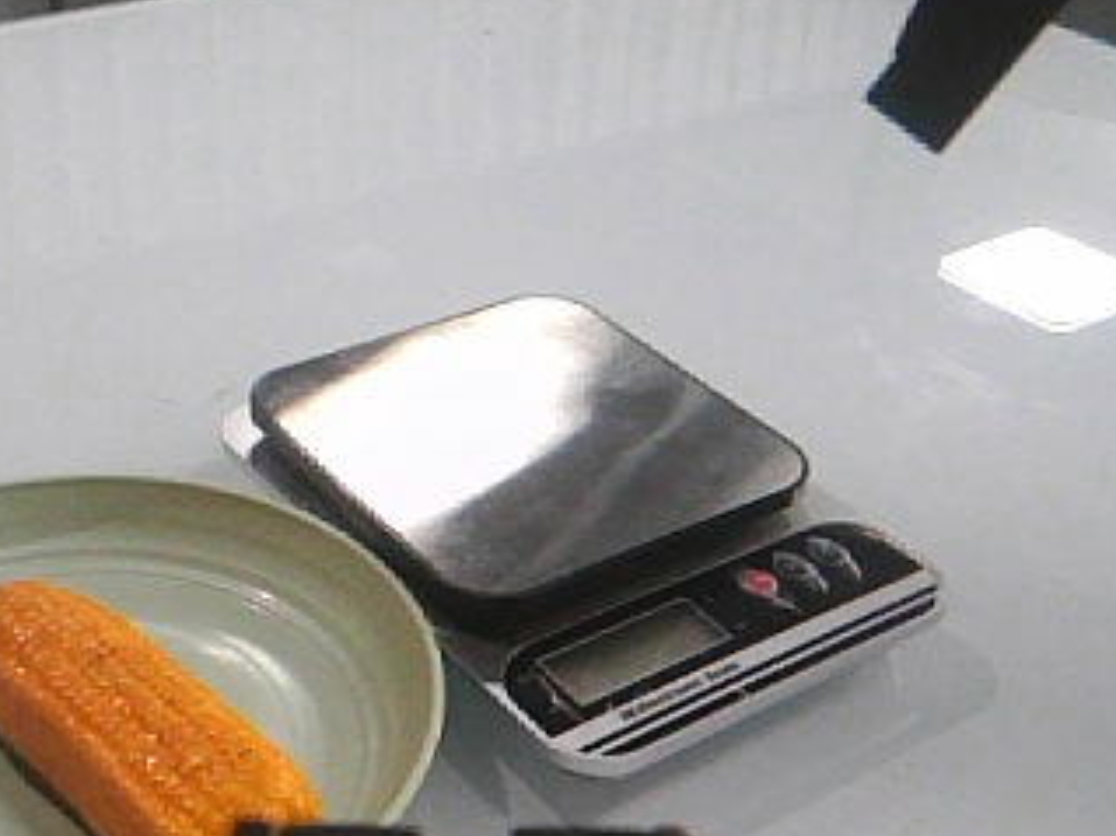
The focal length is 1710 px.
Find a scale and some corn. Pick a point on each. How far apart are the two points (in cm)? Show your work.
Scale: at (613, 554), depth ≈ 48.7 cm
Corn: at (117, 729), depth ≈ 41.0 cm
Difference across the image ≈ 13.2 cm
Depth difference = 48.7 − 41.0 = 7.7 cm
Distance = √(difference across the image² + depth difference²) = √(13.2² + 7.7²) = 15.3 cm
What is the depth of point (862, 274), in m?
0.720
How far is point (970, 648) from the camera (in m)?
0.519
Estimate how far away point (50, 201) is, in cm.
74.7
